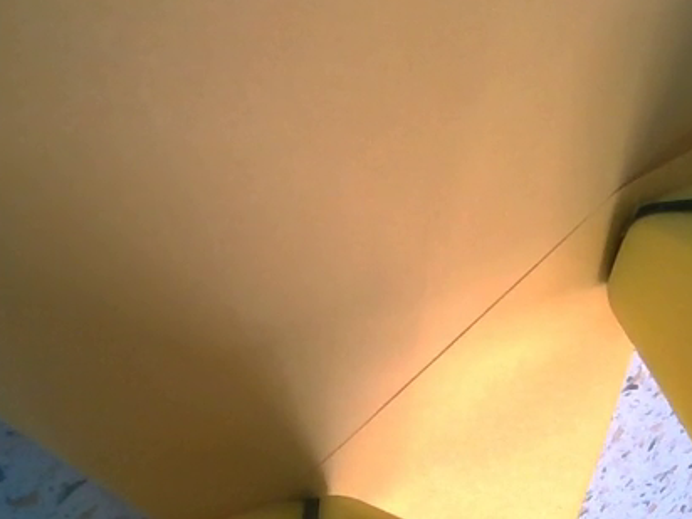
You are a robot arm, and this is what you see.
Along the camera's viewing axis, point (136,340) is 2.6 in out.
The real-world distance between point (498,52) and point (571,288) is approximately 1.5 in.
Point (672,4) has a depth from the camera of 3.3 in.
